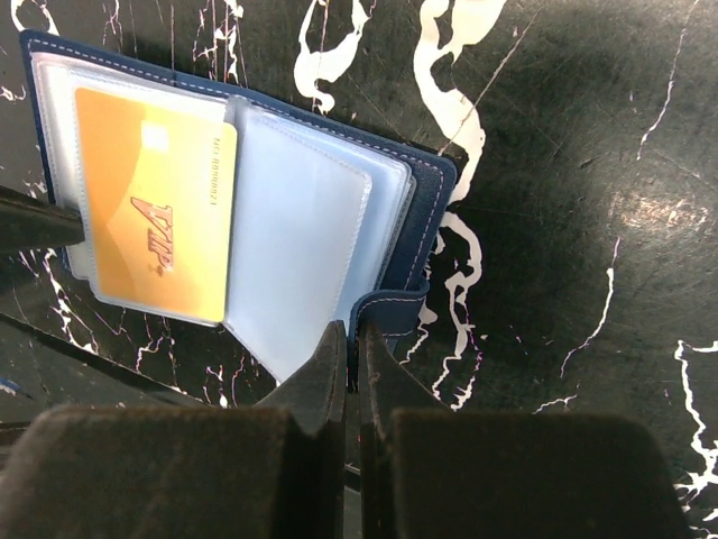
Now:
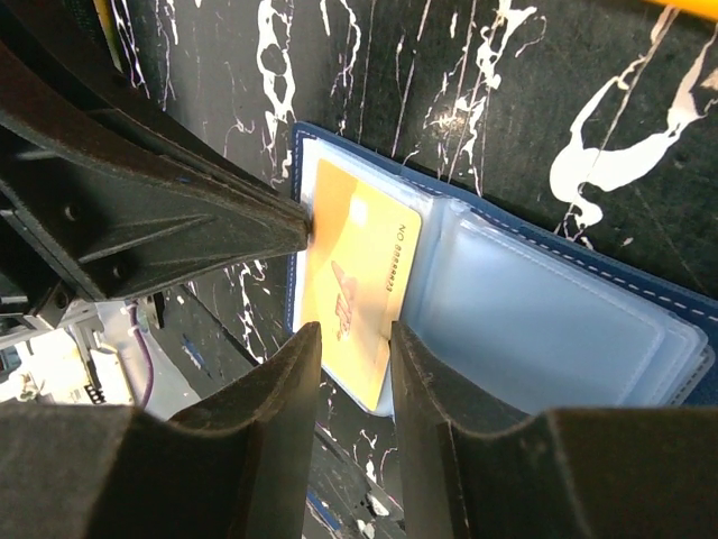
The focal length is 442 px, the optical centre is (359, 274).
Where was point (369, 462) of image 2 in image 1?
[221, 396]
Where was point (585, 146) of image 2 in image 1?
[311, 51]
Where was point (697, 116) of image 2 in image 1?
[367, 17]
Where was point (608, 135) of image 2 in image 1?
[322, 40]
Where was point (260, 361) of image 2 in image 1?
[89, 348]
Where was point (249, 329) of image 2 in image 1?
[68, 318]
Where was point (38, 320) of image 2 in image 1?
out of view
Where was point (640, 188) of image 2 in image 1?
[350, 74]
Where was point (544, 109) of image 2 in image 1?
[278, 28]
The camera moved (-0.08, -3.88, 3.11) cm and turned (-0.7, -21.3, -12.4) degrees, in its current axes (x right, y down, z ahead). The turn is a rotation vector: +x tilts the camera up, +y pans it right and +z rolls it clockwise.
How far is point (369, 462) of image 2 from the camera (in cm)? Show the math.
Match in image 1: (221, 396)
Lens distortion: small
Without the rotation = (221, 396) rotated by (0.7, 21.3, 12.4) degrees = (368, 371)
Parallax in y = 371 - 462 = -91 px
Pixels from centre = 371 - 274 = 97 px
Depth = (focal length * move down - pixels from centre * move ahead) / parallax = (442 * (-3.88) - 97 * 3.11) / (-91) = (-1714.96 - 301.67) / (-91) = -2016.63 / (-91) = 22.2 cm
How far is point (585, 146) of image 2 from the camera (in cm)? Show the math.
Match in image 1: (311, 51)
Lens distortion: small
Without the rotation = (311, 51) rotated by (0.7, 21.3, 12.4) degrees = (531, 46)
Parallax in y = 46 - 146 = -100 px
Pixels from centre = 46 - 274 = -228 px
Depth = (focal length * move down - pixels from centre * move ahead) / parallax = (442 * (-3.88) - (-228) * 3.11) / (-100) = (-1714.96 - (-709.08)) / (-100) = -1005.88 / (-100) = 10.1 cm
